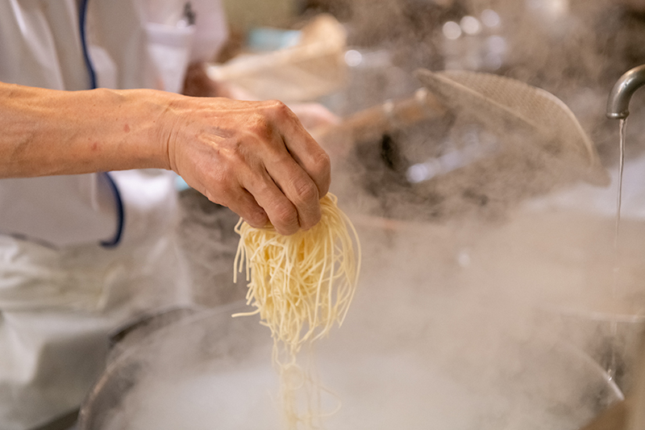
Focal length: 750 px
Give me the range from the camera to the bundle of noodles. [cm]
Somewhere near 74.1 cm.
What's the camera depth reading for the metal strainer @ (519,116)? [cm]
It's 70.0 cm away.
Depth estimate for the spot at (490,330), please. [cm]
The depth is 89.7 cm.
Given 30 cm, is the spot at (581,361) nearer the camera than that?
No
